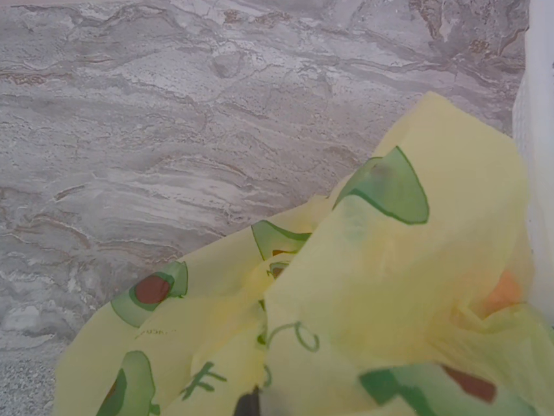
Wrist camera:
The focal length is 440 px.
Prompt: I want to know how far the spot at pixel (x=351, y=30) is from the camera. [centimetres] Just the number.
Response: 45

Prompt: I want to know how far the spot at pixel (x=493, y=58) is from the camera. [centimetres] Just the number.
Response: 45

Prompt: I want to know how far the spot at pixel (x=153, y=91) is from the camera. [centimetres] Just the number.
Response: 40

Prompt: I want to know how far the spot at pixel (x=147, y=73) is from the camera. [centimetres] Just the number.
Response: 40

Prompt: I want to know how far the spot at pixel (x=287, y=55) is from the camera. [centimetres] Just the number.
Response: 43

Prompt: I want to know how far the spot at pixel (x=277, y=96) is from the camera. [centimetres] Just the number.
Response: 41

